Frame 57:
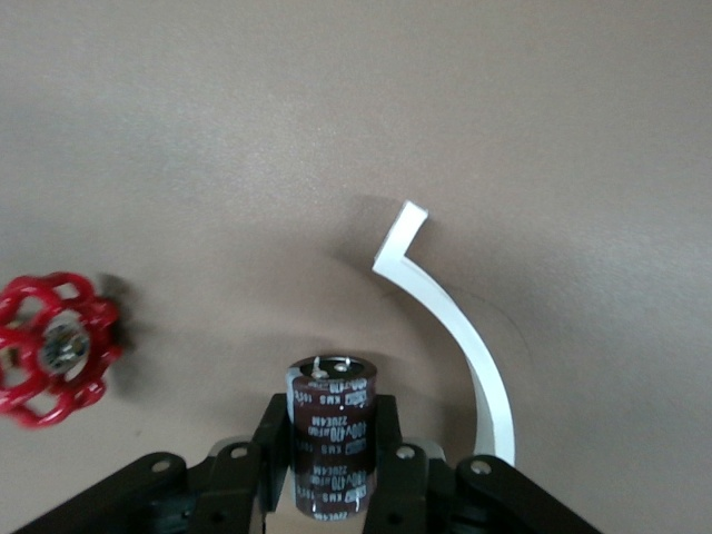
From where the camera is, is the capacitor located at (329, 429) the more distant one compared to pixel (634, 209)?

No

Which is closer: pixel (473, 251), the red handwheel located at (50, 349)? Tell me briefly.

It looks like the red handwheel located at (50, 349) is nearer.

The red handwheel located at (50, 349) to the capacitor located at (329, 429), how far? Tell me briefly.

The distance is about 9.1 cm.

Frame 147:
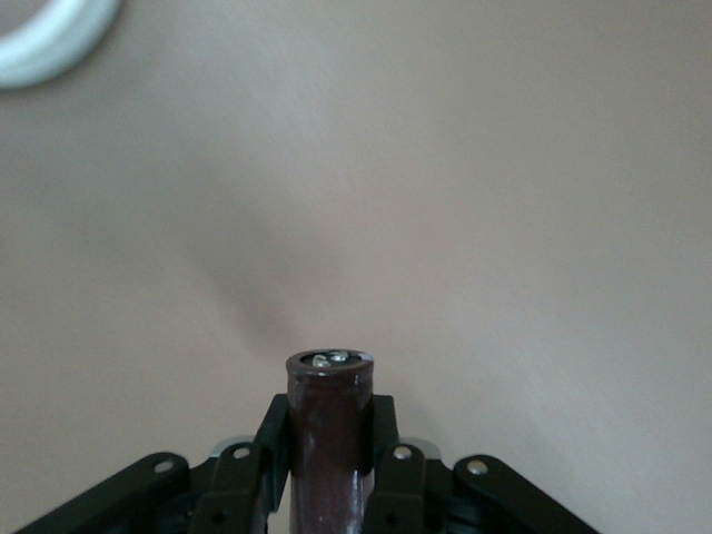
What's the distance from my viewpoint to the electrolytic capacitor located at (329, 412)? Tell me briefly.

The depth is 13.6 cm.

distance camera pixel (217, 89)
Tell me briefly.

Maybe 25.0 cm.

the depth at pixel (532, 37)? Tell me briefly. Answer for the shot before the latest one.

That's 15.5 cm.

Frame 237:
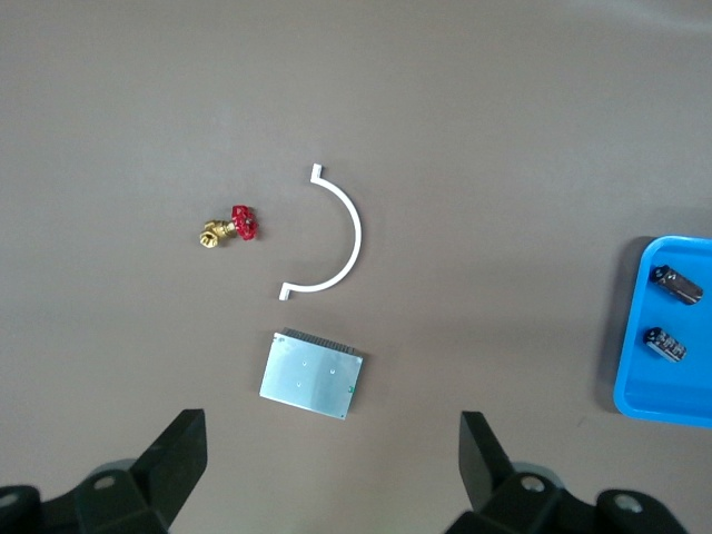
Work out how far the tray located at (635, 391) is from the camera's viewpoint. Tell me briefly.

Maybe 63.0 cm.

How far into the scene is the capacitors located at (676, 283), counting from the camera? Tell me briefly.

About 57.8 cm from the camera.

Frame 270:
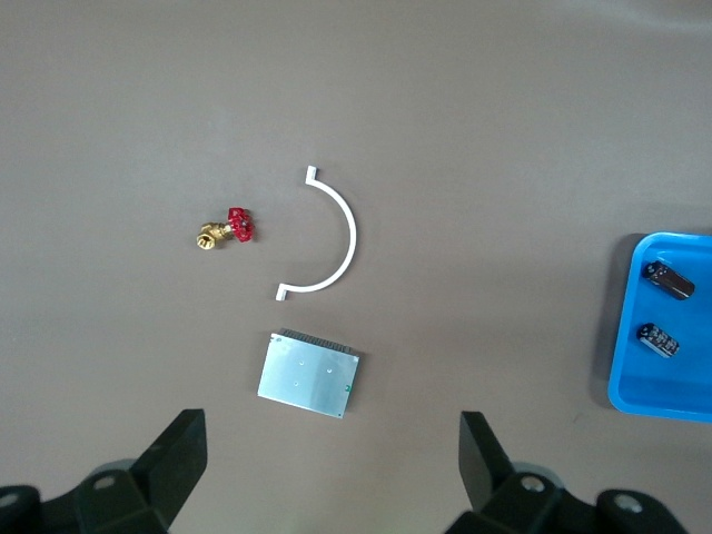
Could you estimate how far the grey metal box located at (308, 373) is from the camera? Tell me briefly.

Roughly 62.3 cm from the viewpoint.

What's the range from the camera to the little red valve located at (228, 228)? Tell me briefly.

Estimated at 61.4 cm.

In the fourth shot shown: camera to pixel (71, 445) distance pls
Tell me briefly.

Close to 69.5 cm.

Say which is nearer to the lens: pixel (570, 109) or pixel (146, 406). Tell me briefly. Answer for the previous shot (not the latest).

Pixel (570, 109), it seems.

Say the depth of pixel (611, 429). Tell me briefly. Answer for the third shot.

Roughly 64.6 cm from the viewpoint.

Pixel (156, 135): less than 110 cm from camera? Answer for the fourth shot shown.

Yes

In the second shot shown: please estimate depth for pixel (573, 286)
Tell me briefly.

It's about 25.5 cm away.

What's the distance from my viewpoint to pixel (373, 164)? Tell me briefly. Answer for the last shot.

About 61.7 cm.

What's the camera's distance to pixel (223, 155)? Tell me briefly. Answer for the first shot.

I'd say 16.1 cm.

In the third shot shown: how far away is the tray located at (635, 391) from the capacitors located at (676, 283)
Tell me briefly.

Somewhere around 17.0 cm.

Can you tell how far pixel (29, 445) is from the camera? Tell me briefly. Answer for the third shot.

I'd estimate 69.3 cm.

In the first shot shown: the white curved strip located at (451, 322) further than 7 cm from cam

Yes

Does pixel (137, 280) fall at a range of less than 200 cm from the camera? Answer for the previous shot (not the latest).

Yes

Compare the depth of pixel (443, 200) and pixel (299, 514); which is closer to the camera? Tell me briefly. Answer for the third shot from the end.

Pixel (299, 514), it seems.

